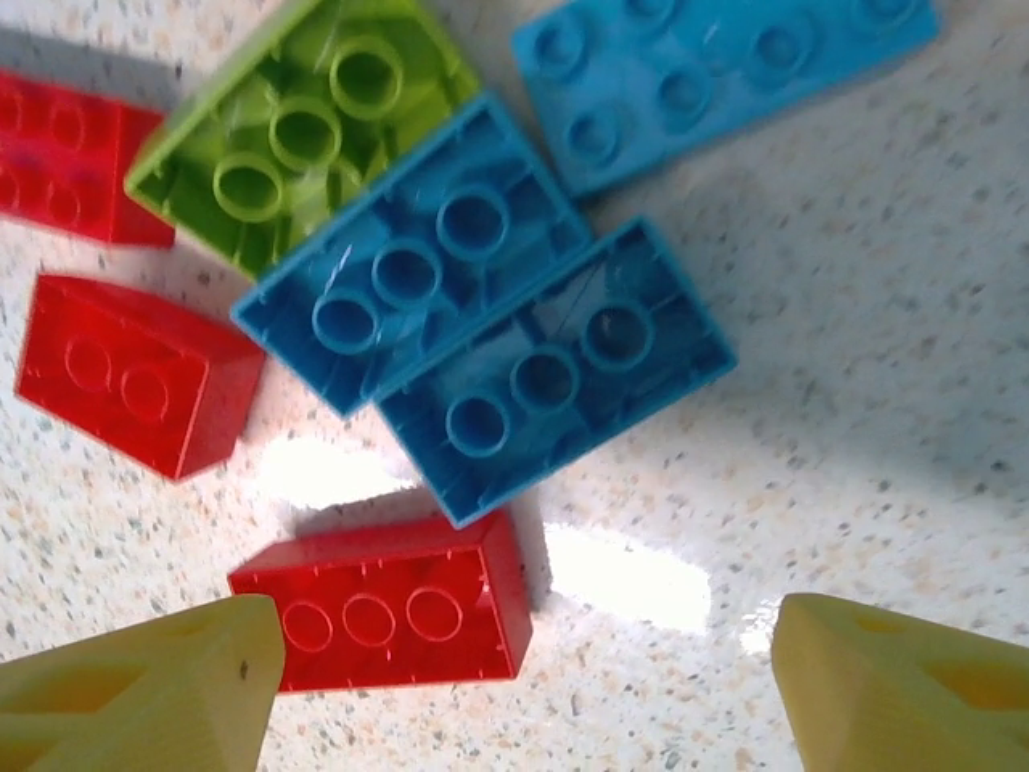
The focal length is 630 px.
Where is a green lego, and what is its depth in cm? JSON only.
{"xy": [338, 84], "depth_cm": 11.3}
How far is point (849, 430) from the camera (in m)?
0.130
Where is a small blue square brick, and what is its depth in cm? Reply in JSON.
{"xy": [470, 221], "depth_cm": 11.7}
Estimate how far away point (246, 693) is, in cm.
8.2
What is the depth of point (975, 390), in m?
0.123
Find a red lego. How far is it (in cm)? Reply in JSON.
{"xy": [151, 377], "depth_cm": 14.2}
